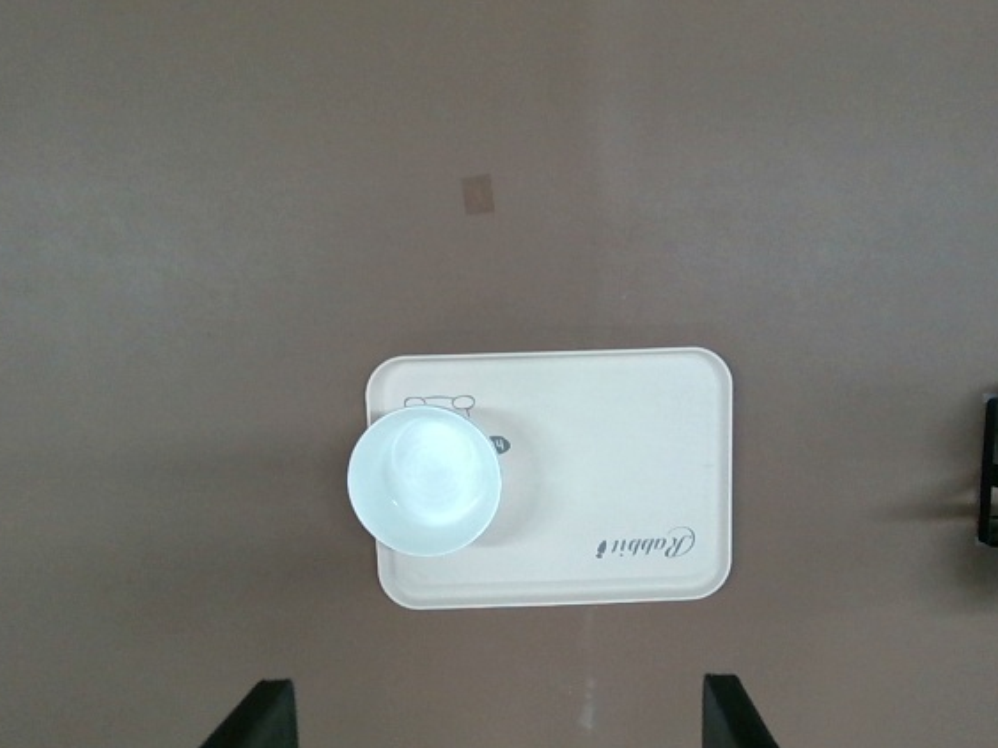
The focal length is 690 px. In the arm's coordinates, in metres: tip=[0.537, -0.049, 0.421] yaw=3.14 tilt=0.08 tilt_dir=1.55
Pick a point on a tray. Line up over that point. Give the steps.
Tray: at (646, 458)
Spot straight below the gripper: (534, 421)
Gap right in the image: about 0.094 m
Gap up in the image: about -0.034 m
Image right, in the arm's axes = (cos(yaw), sin(yaw)) = (cos(3.14), sin(3.14)) = (-1.000, 0.002)
Image up, in the arm's axes = (-sin(yaw), cos(yaw)) = (-0.002, -1.000)
Move = gap right * image right + gap up * image up = 0.094 * (-1.000, 0.002) + (-0.034) * (-0.002, -1.000) = (-0.094, 0.034) m
Goal = tip + move = (0.537, -0.049) + (-0.094, 0.034) = (0.443, -0.015) m
Length of the move = sqrt((-0.094)^2 + 0.034^2) = 0.100 m
Already lined up (within 0.02 m)? 0.100 >= 0.02, so no
